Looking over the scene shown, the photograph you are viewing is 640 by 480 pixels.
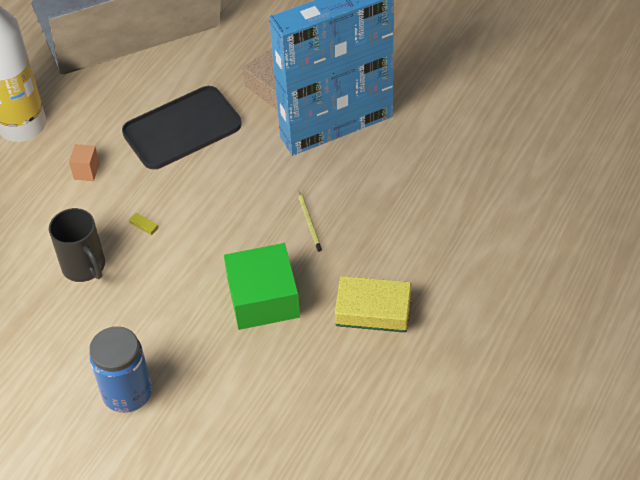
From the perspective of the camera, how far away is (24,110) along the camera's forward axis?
2.31 metres

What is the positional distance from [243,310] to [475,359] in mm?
368

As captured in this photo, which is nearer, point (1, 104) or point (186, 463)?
point (186, 463)

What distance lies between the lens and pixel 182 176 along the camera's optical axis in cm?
229.9

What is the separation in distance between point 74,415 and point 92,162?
1.582ft

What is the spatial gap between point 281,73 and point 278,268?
13.10 inches

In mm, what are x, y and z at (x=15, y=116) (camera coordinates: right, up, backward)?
(-532, 216, -2312)

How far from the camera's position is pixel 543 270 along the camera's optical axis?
2.15 metres

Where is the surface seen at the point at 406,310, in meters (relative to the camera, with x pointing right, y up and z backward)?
(0.135, -0.110, -2.063)

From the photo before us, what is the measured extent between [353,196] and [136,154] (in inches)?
15.55

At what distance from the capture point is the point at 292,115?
7.347 ft

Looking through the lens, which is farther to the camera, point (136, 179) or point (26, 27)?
point (26, 27)

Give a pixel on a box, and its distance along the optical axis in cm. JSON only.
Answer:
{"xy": [262, 286], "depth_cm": 206.5}

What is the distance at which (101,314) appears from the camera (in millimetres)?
2126

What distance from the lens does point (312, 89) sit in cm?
221.5

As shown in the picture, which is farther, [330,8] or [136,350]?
[330,8]

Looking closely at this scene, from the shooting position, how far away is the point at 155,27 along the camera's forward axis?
2.44 meters

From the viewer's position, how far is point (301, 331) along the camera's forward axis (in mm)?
2092

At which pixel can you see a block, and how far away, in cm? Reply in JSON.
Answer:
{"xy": [143, 224], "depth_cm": 222.4}
